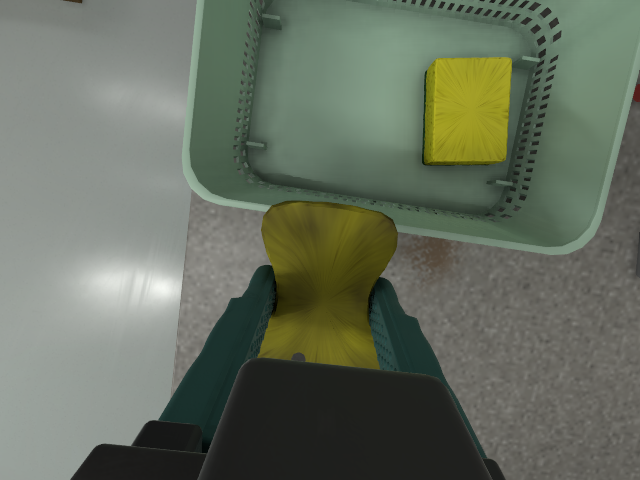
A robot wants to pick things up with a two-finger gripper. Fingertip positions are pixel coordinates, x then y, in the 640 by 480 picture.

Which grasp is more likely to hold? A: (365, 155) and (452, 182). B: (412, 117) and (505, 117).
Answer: B

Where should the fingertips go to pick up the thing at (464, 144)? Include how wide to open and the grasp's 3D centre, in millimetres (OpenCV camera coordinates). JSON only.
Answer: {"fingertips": [[413, 126], [497, 164]], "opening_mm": 90, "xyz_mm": [132, -91, 308]}

